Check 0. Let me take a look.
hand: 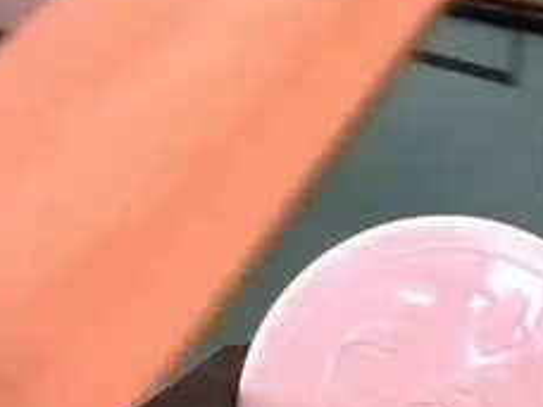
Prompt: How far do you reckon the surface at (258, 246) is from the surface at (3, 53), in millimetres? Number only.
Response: 190

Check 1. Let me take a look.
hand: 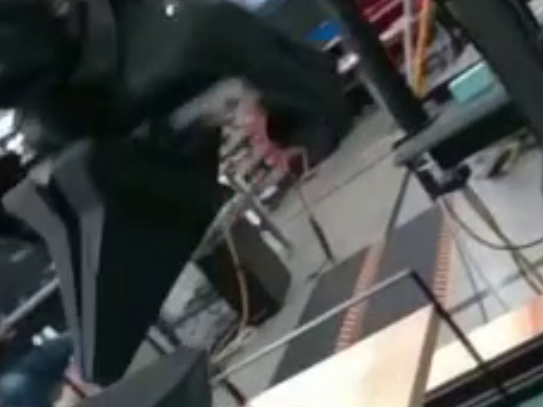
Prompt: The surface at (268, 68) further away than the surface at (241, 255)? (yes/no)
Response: No

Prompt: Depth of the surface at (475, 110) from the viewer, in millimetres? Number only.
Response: 1062

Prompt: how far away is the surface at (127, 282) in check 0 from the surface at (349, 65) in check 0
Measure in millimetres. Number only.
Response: 141

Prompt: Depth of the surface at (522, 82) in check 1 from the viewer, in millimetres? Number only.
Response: 546

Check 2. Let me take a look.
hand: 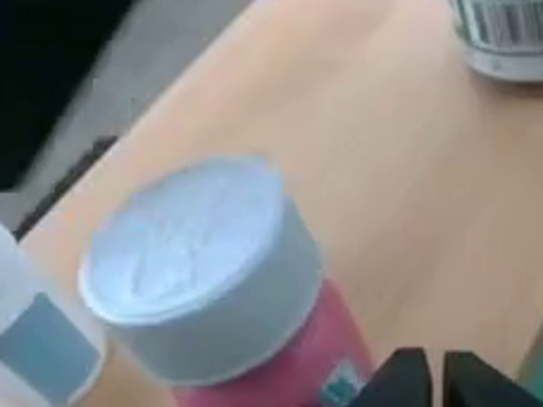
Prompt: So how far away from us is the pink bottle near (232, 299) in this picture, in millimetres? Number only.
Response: 116

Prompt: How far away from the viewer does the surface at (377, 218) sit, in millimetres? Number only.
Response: 228

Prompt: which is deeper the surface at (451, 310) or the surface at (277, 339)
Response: surface at (451, 310)

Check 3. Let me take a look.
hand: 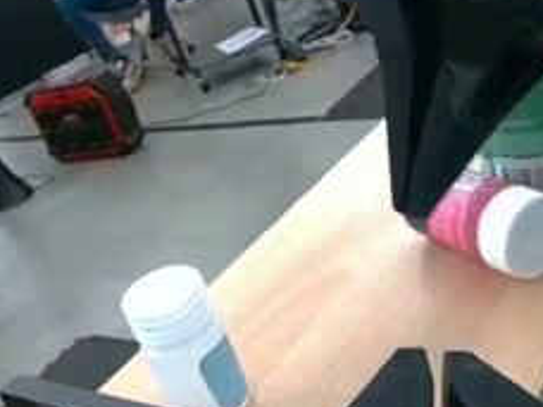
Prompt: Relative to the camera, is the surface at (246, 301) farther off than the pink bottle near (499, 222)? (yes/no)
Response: Yes

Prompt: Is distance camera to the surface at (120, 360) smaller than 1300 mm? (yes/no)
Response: No

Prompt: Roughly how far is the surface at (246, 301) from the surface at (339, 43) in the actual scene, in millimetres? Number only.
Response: 4081

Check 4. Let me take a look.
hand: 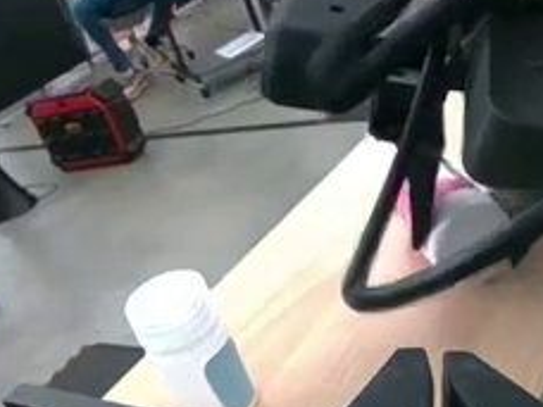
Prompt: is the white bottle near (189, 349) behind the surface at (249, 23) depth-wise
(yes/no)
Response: No

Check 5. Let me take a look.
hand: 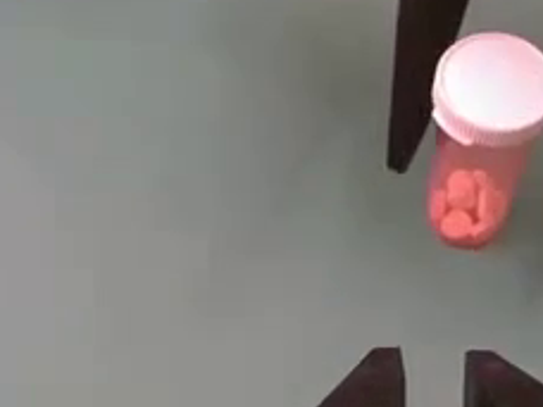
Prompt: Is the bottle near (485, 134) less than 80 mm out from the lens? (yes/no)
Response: No

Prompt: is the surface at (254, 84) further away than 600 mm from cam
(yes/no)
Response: No

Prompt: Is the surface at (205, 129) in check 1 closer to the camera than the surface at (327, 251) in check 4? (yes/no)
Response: Yes

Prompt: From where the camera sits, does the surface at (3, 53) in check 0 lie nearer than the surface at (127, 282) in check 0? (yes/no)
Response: No

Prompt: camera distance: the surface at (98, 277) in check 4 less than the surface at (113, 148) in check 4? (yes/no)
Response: Yes

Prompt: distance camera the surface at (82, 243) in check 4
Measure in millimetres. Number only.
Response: 3181

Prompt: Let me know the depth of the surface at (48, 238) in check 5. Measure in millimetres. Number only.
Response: 236

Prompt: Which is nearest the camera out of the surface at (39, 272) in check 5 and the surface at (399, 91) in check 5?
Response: surface at (399, 91) in check 5

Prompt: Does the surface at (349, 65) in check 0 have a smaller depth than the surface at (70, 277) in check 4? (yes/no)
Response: Yes

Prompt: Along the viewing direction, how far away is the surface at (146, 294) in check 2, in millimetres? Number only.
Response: 119

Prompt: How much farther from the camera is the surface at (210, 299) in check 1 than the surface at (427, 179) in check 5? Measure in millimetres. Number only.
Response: 4246

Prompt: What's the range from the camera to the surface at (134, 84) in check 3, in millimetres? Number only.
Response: 4659

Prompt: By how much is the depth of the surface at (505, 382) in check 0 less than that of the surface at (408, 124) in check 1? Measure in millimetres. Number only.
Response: 1083

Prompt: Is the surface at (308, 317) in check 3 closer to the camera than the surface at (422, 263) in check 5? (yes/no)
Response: No

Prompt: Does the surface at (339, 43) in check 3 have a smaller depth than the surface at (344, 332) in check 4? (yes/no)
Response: No

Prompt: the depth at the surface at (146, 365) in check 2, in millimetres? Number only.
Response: 125

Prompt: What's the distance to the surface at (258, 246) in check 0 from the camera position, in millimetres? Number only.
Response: 300

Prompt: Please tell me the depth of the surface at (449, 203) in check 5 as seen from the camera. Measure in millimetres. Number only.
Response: 206

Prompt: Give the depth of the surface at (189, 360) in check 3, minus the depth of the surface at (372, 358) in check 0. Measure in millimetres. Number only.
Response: 201

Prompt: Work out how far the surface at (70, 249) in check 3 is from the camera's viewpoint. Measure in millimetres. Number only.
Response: 3088

